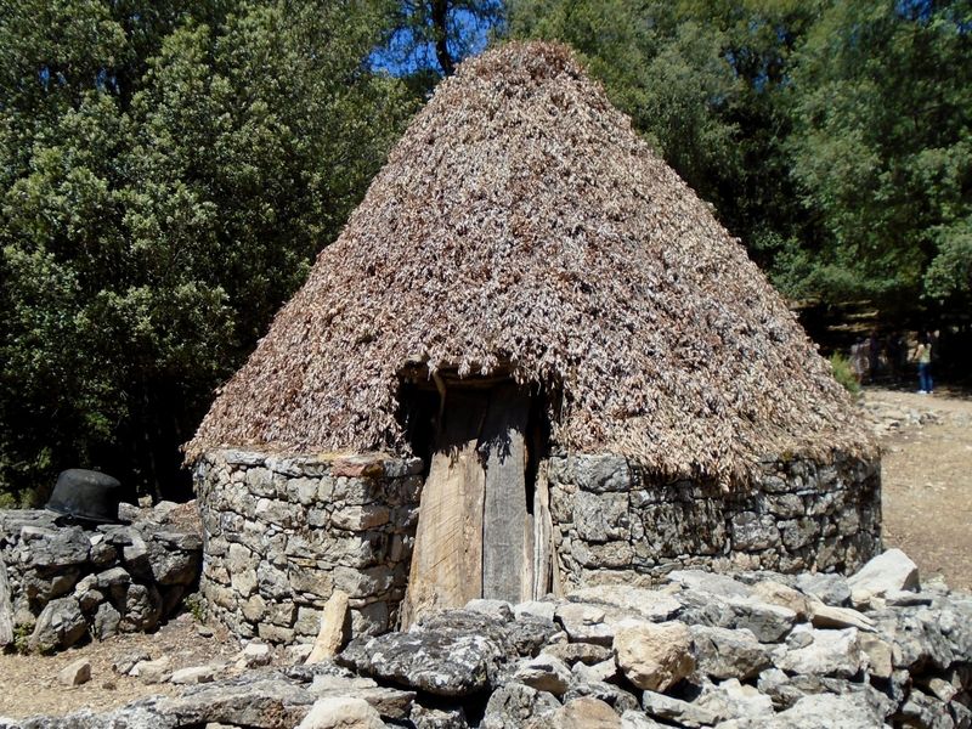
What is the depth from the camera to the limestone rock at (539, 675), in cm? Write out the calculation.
Edges: (517, 663), (570, 684)
Real size parallel to the image plane ≈ 25.1 cm
Size in pixels = √((570 − 517)² + (684 − 663)²) = 57 px
Focal length ≈ 850 px
Distance = focal length × real size / size in pixels = 850 × 25.1 / 57 = 374.3 cm
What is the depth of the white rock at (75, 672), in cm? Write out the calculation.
Edges: (59, 673), (91, 673)
Real size parallel to the image plane ≈ 22.6 cm
Size in pixels = 91 − 59 = 32 px
Distance = focal length × real size / size in pixels = 850 × 22.6 / 32 = 600.3 cm
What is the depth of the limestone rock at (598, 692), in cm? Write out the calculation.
Edges: (567, 690), (640, 708)
Real size parallel to the image plane ≈ 33.1 cm
Size in pixels = √((640 − 567)² + (708 − 690)²) = 75 px
Distance = focal length × real size / size in pixels = 850 × 33.1 / 75 = 375.1 cm
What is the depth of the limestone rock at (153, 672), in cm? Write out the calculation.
Edges: (129, 675), (171, 667)
Real size parallel to the image plane ≈ 31.0 cm
Size in pixels = √((171 − 129)² + (675 − 667)²) = 43 px
Distance = focal length × real size / size in pixels = 850 × 31.0 / 43 = 612.8 cm
